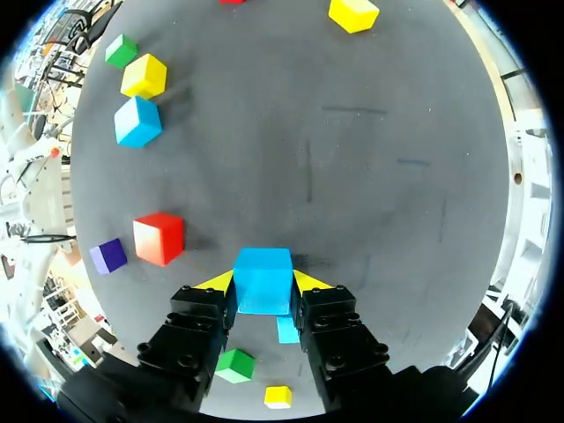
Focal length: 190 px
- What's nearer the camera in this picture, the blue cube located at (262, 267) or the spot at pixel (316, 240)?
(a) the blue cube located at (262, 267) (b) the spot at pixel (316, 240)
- (a)
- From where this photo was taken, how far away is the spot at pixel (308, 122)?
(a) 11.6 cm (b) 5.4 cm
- (a)
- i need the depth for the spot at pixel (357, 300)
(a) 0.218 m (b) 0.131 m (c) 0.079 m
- (b)
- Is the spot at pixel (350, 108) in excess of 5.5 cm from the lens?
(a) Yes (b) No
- (a)
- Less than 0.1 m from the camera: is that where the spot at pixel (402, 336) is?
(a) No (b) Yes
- (a)
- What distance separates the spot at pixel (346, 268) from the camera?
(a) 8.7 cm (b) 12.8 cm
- (b)
